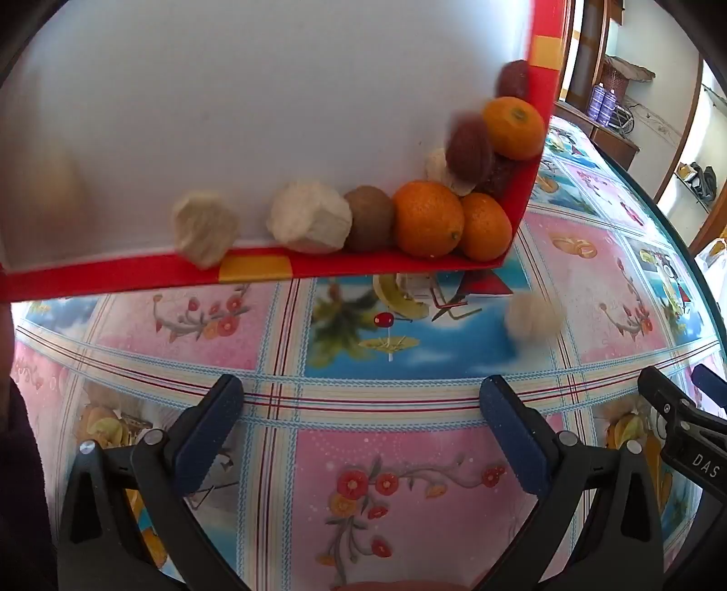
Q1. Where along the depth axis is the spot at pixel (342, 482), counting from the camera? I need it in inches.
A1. It's 3.5 in away.

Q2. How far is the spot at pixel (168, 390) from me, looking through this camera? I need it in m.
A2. Around 0.107 m.

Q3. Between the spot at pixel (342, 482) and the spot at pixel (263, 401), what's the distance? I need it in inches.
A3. Looks like 1.8 in.

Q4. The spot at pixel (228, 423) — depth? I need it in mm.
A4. Approximately 90 mm.

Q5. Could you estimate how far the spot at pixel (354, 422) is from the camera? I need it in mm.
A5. About 104 mm.

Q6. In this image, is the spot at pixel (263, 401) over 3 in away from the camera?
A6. yes

